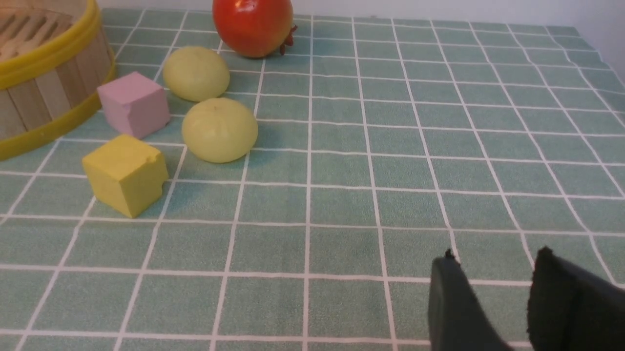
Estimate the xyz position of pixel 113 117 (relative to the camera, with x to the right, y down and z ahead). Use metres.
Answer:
(-0.166, -0.053, 0.354)

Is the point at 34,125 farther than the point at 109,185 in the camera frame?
Yes

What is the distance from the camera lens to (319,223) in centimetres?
30.3

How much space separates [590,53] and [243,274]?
486mm

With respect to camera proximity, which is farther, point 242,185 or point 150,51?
point 150,51

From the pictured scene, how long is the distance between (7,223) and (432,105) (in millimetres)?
352

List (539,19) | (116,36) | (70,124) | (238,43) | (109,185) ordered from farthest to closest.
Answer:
(539,19)
(116,36)
(238,43)
(70,124)
(109,185)

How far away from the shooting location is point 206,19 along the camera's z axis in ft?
1.725

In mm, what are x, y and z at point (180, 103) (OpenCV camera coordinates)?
(-126, -71, 396)

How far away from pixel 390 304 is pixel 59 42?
300mm

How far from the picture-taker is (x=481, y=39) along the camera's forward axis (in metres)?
0.534

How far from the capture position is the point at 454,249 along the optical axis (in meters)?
0.294

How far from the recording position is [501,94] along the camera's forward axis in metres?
0.443

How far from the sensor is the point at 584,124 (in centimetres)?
41.1

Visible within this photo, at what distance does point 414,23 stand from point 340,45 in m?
0.119

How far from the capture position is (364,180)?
338 millimetres

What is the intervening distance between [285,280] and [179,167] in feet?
0.427

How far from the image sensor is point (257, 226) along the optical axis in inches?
11.74

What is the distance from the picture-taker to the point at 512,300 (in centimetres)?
26.8

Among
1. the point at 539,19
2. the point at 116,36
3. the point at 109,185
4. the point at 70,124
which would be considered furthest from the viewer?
the point at 539,19

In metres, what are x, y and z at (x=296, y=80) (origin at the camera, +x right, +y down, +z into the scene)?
(-0.025, -0.102, 0.439)

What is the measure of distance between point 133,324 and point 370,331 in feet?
0.427

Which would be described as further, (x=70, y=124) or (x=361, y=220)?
(x=70, y=124)
